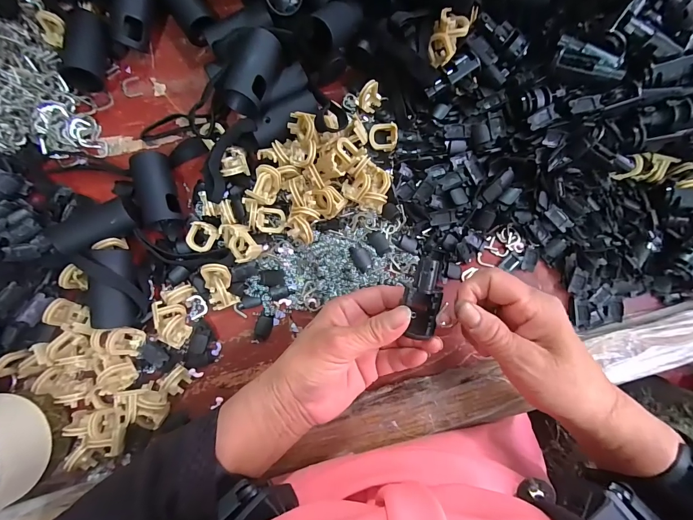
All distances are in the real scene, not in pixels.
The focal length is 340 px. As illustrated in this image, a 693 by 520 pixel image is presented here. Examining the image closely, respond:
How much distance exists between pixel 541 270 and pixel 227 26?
1.159 feet

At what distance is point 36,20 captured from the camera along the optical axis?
0.969 ft

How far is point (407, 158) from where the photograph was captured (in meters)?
0.307

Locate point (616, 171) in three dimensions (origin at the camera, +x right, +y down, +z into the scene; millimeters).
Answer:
(241, -79, 300)

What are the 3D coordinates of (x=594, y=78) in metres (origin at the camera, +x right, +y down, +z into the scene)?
(0.200, -0.146, 0.272)

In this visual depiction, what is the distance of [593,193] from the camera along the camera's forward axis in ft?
0.967

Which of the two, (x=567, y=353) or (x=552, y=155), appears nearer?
(x=567, y=353)

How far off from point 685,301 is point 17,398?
55.7 cm

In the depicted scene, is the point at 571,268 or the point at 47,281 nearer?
the point at 47,281

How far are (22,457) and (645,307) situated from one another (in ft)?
1.685

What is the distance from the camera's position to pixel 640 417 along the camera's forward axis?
20.1cm

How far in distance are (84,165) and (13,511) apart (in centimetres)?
27.5

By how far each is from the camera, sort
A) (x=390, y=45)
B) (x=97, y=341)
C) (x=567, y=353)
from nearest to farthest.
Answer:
1. (x=567, y=353)
2. (x=97, y=341)
3. (x=390, y=45)

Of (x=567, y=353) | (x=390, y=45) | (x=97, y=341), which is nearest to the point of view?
(x=567, y=353)

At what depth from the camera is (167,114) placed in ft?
1.023

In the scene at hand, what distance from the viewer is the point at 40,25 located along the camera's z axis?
0.294 m

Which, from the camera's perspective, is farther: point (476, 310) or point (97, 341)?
point (97, 341)

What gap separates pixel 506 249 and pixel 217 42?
0.312 metres

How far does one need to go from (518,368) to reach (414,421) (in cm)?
11.2

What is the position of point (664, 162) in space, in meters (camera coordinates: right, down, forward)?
(0.273, -0.084, 0.288)

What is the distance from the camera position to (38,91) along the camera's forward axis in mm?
291

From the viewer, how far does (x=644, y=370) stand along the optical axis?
11.24 inches

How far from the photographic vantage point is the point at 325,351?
211mm
